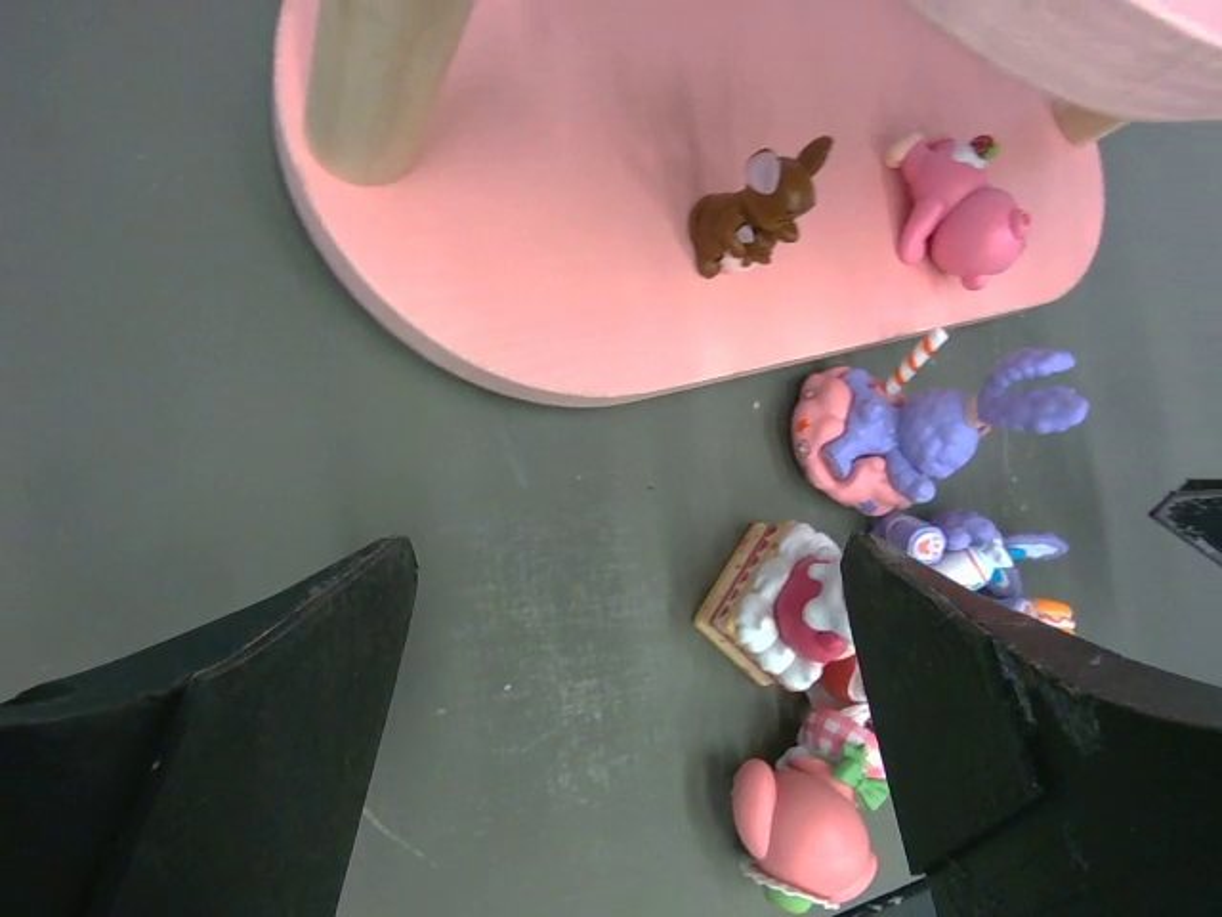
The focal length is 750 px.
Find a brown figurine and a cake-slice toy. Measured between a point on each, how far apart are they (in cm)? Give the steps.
Brown figurine: at (758, 209), depth: about 23.0 cm
Cake-slice toy: at (783, 606), depth: about 23.7 cm
Gap in the image plane: about 12.4 cm
Depth gap = 23.7 - 23.0 = 0.7 cm
Total distance = sqrt(gap in the image plane^2 + depth gap^2) = sqrt(12.4^2 + 0.7^2) = 12.4 cm
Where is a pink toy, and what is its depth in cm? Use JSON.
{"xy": [812, 831], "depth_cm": 23.2}
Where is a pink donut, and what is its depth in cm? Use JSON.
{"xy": [821, 417], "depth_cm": 28.1}
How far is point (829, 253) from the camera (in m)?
0.284
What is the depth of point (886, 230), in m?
0.300
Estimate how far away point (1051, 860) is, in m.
0.075
